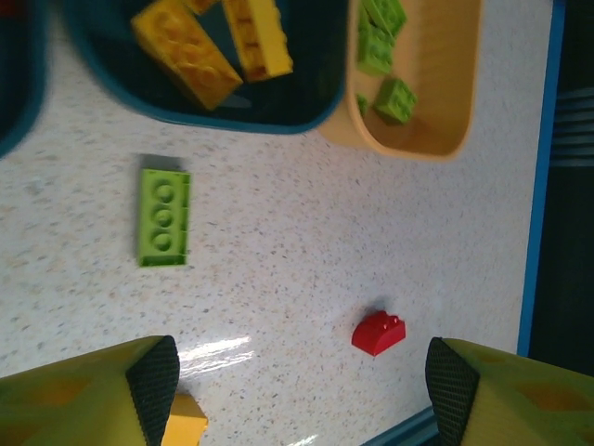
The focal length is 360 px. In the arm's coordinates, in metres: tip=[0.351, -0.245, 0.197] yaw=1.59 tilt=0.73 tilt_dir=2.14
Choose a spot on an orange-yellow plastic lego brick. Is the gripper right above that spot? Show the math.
Orange-yellow plastic lego brick: pixel (170, 34)
Spot straight below the gripper: (139, 251)
Offset right in the image ≈ 0.019 m
Offset up in the image ≈ 0.132 m
Image right, in the arm's axes = (cos(yaw), sin(yaw)) = (cos(1.59), sin(1.59)) = (-0.019, 1.000)
Image up, in the arm's axes = (-sin(yaw), cos(yaw)) = (-1.000, -0.019)
Move = offset right × image right + offset up × image up = 0.019 × (-0.019, 1.000) + 0.132 × (-1.000, -0.019) = (-0.132, 0.016) m
Target = tip + move = (0.351, -0.245) + (-0.132, 0.016) = (0.219, -0.229) m
Distance to move = √((-0.132)² + 0.016²) = 0.133 m
Lined up (within 0.02 m)? 0.133 ≥ 0.02, so no
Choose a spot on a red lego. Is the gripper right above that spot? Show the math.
Red lego: pixel (380, 330)
Spot straight below the gripper: (139, 251)
Offset right in the image ≈ 0.213 m
Offset up in the image ≈ -0.100 m
Image right, in the arm's axes = (cos(yaw), sin(yaw)) = (cos(1.59), sin(1.59)) = (-0.019, 1.000)
Image up, in the arm's axes = (-sin(yaw), cos(yaw)) = (-1.000, -0.019)
Move = offset right × image right + offset up × image up = 0.213 × (-0.019, 1.000) + (-0.100) × (-1.000, -0.019) = (0.096, 0.215) m
Target = tip + move = (0.351, -0.245) + (0.096, 0.215) = (0.447, -0.030) m
Distance to move = √(0.096² + 0.215²) = 0.235 m
Lined up (within 0.02 m)? 0.235 ≥ 0.02, so no
